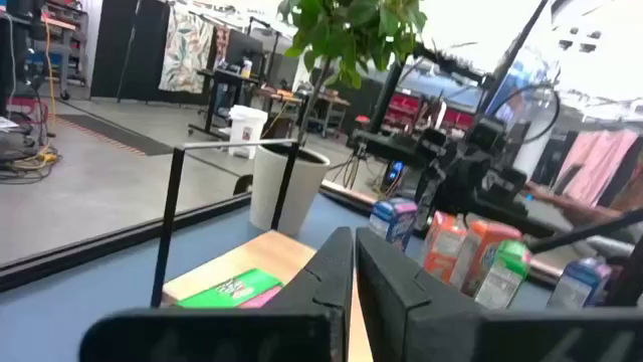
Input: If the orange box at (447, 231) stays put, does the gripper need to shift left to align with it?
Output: Nope
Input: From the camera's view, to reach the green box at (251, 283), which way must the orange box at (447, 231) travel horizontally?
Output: Left
